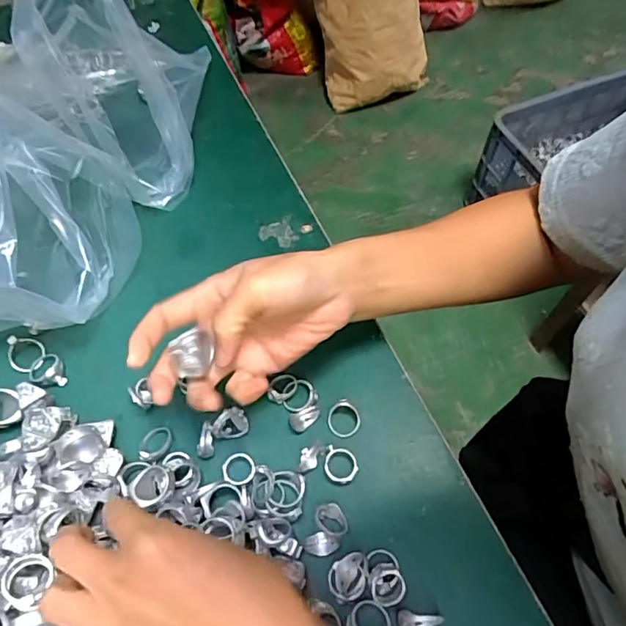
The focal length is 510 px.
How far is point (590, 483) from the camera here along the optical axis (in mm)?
292

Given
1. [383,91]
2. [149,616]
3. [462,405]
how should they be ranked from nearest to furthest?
[149,616] < [462,405] < [383,91]

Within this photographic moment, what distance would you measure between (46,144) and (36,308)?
0.14 meters

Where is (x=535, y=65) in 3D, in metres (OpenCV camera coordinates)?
(0.757, -0.842, 1.726)

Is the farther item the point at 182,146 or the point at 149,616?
the point at 182,146

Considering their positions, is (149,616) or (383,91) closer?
(149,616)

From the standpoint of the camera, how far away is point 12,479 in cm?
31.2

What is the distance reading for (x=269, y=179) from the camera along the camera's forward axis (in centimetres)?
47.9

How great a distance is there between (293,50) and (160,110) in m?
1.44

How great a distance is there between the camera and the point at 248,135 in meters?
0.51

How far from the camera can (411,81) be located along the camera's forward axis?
158.0 cm

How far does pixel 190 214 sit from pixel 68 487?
0.802ft

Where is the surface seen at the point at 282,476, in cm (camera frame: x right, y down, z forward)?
(-2.0, 10.9, 33.8)

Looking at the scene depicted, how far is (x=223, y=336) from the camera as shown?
0.29 meters

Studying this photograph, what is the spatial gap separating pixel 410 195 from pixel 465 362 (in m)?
0.58

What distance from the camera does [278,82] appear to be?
1.74 meters

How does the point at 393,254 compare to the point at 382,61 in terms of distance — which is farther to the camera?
the point at 382,61

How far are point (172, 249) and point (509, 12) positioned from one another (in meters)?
1.91

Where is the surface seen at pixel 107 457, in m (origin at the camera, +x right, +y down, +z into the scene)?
(-0.133, 0.093, 0.327)

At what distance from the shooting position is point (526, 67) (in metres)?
1.71

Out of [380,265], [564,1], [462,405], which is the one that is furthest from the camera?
[564,1]

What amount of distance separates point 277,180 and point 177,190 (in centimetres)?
9.2

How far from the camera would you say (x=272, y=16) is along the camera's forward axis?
60.93 inches
